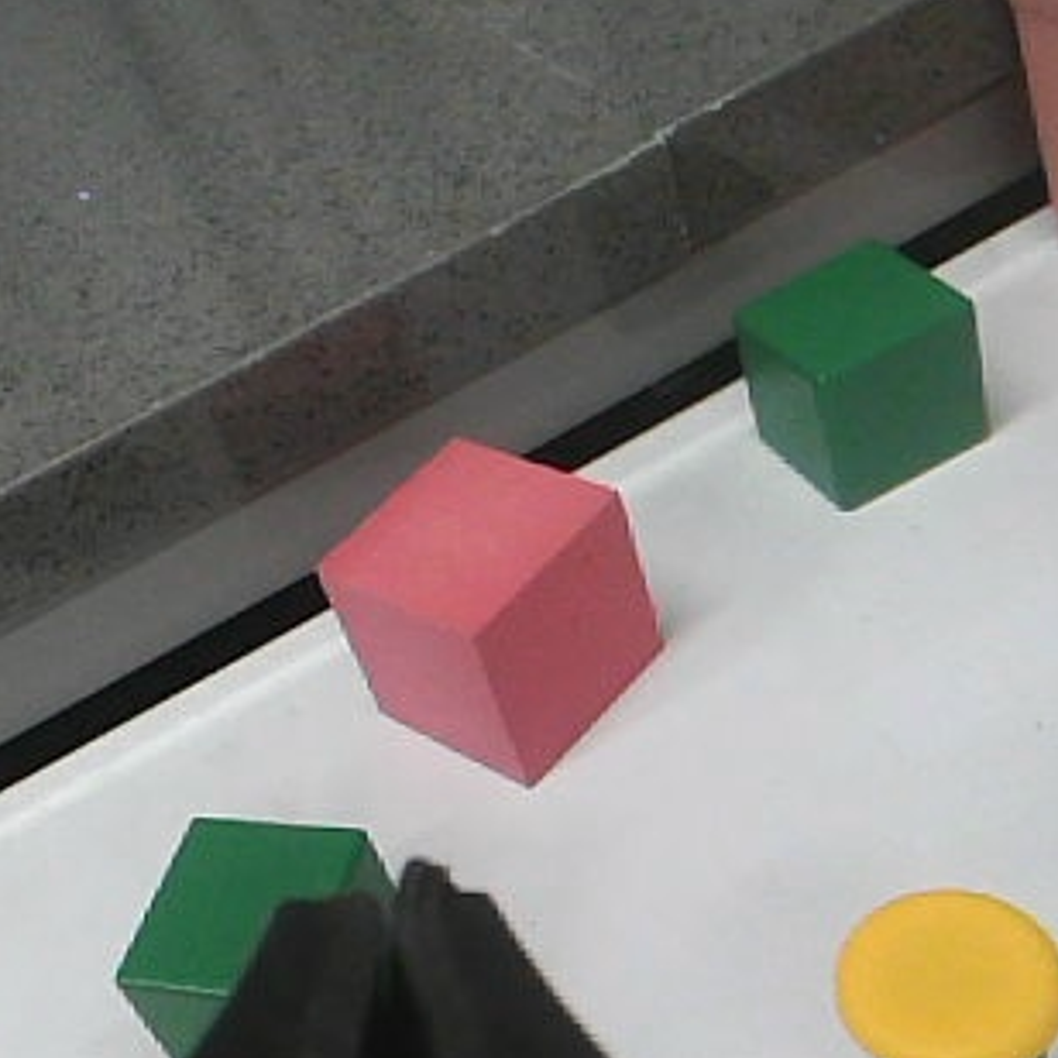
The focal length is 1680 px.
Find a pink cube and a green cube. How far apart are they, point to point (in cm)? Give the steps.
Pink cube: pixel (489, 592), depth ≈ 41.7 cm
Green cube: pixel (863, 352), depth ≈ 45.6 cm
Gap in the image plane ≈ 12.2 cm
Depth gap = 45.6 - 41.7 = 3.9 cm
Straight-line distance = sqrt(gap in the image plane^2 + depth gap^2) = sqrt(12.2^2 + 3.9^2) = 12.8 cm
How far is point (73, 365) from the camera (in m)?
0.491
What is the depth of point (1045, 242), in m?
0.538
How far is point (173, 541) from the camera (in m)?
0.485
